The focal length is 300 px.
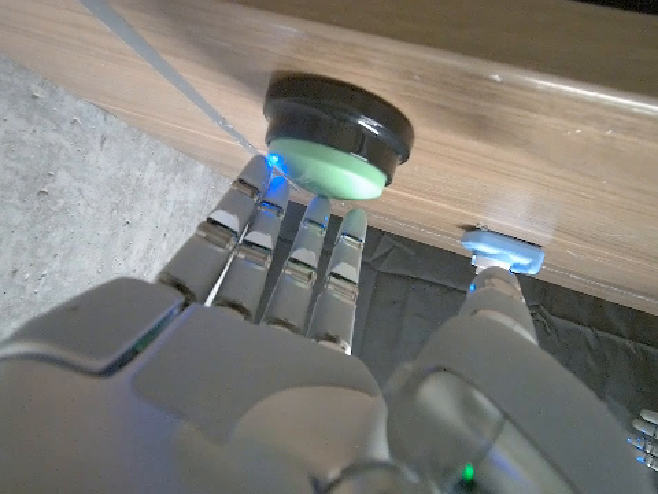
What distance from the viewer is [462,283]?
81.4 centimetres

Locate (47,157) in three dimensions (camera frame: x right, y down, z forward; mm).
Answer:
(-322, -95, 323)

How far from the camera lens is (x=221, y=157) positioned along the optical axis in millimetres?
458

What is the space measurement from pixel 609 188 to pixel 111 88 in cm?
36.8

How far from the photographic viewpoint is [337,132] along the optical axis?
5.49 inches

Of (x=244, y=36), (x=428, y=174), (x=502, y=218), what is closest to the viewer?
(x=244, y=36)

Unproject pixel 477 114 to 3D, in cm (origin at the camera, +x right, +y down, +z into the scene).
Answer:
(6.0, -5.0, 13.3)

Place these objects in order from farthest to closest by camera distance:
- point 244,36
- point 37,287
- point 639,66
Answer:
point 37,287, point 244,36, point 639,66

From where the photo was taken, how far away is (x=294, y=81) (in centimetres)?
14.2

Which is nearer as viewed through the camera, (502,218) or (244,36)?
(244,36)

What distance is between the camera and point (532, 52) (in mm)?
99

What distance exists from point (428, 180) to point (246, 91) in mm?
146

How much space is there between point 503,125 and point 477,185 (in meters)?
0.093

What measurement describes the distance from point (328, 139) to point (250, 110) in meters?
0.102

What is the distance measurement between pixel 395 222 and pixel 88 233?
19.64 inches

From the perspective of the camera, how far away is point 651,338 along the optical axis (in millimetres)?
770

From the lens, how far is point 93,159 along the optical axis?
383 mm

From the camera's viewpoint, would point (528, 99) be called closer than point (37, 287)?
Yes

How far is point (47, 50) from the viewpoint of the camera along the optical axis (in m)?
0.214

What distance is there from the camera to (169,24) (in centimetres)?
13.3

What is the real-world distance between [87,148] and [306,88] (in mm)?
384

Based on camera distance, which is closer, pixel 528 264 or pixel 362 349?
pixel 528 264

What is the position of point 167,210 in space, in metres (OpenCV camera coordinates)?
(-0.313, -0.065, 0.566)
